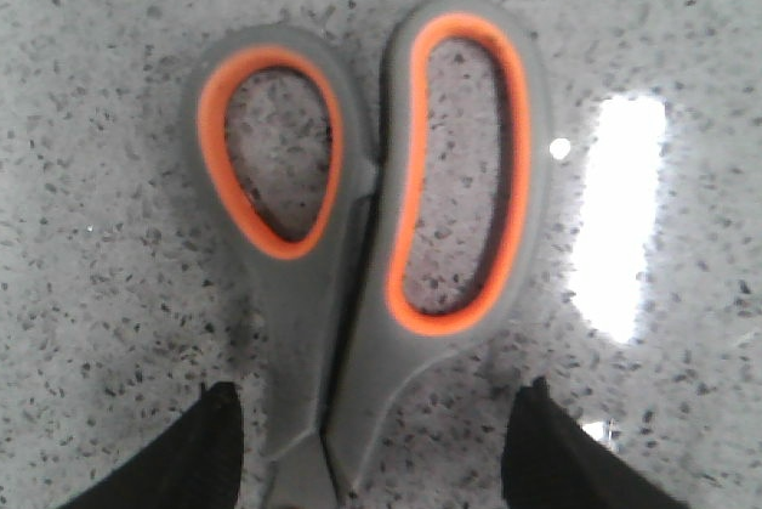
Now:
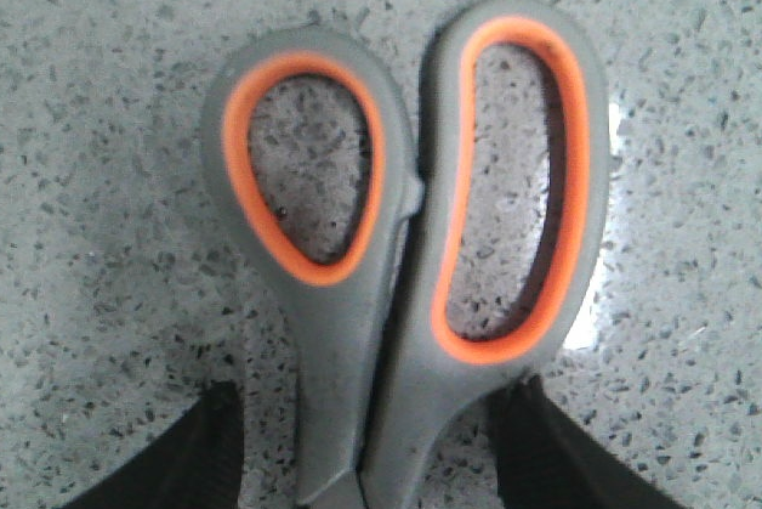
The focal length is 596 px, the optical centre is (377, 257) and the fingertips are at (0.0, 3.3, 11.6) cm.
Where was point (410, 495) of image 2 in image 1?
[368, 456]
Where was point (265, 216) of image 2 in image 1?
[237, 195]
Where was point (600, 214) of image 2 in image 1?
[542, 197]
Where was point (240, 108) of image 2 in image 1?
[215, 97]
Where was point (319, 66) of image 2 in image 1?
[285, 58]
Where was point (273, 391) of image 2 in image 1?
[249, 358]
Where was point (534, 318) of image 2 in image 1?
[483, 295]
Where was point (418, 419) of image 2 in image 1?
[376, 386]
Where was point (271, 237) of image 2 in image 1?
[242, 214]
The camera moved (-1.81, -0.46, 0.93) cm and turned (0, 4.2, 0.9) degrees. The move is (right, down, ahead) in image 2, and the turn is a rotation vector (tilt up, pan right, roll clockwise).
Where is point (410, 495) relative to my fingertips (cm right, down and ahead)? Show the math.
In image 1: (368, 456)
Lens distortion: small
With the camera's turn undone = (368, 456) rotated by (0, -4.2, -0.9) degrees = (327, 457)
Shift in x = 327 - 410 = -83 px
Pixels from centre = 327 - 377 = -50 px
Depth = (focal length · move right - pixels from centre · move ahead) / shift = (596 · (-1.81) - (-50) · 0.93) / (-83) = (-1078.76 - (-46.5)) / (-83) = -1032.26 / (-83) = 12.4 cm
Right of the camera = (x - centre x) · depth / focal length = (410 - 377) · 12.4 / 596 = 0.7 cm
Down from the camera = (y - centre y) · depth / focal length = (495 - 257) · 12.4 / 596 = 5.0 cm
Offset = (right, down, depth) - fingertips = (0.7, 5.0, 12.4) - (0.0, 3.3, 11.6) = (0.7, 1.7, 0.8) cm
Is that point where the fingertips would close? maybe
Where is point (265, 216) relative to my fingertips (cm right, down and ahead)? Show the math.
In image 1: (237, 195)
Lens distortion: small
With the camera's turn undone = (237, 195) rotated by (0, -4.2, -0.9) degrees = (189, 196)
Shift in x = 189 - 265 = -76 px
Pixels from centre = 189 - 377 = -188 px
Depth = (focal length · move right - pixels from centre · move ahead) / shift = (596 · (-1.81) - (-188) · 0.93) / (-76) = (-1078.76 - (-174.84)) / (-76) = -903.92 / (-76) = 11.9 cm
Right of the camera = (x - centre x) · depth / focal length = (265 - 377) · 11.9 / 596 = -2.2 cm
Down from the camera = (y - centre y) · depth / focal length = (216 - 257) · 11.9 / 596 = -0.8 cm
Offset = (right, down, depth) - fingertips = (-2.2, -0.8, 11.9) - (0.0, 3.3, 11.6) = (-2.2, -4.1, 0.3) cm
Is that point where the fingertips would close? no
